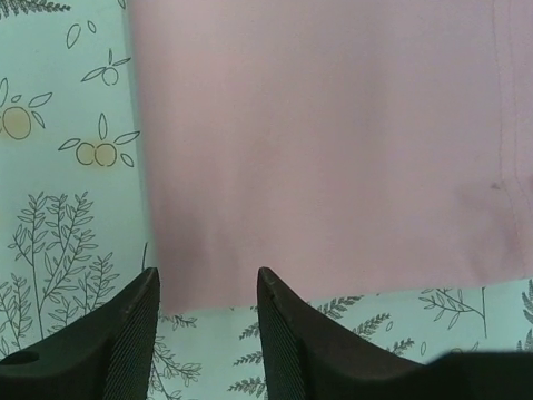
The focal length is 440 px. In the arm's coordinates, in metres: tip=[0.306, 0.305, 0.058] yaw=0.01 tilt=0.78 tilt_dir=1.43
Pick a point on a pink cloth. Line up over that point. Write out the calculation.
Pink cloth: pixel (355, 110)
Going straight down, the gripper lands at: (192, 254)
Offset right in the image ≈ 0.072 m
Offset up in the image ≈ 0.063 m
Image right, in the arm's axes = (cos(yaw), sin(yaw)) = (cos(0.01), sin(0.01)) = (1.000, 0.010)
Image up, in the arm's axes = (-sin(yaw), cos(yaw)) = (-0.010, 1.000)
Move = offset right * image right + offset up * image up = 0.072 * (1.000, 0.010) + 0.063 * (-0.010, 1.000) = (0.071, 0.064) m
Target = tip + move = (0.306, 0.305) + (0.071, 0.064) = (0.377, 0.369) m
Length of the move = sqrt(0.071^2 + 0.064^2) = 0.096 m
Lined up to begin with (within 0.02 m)? 0.096 >= 0.02, so no
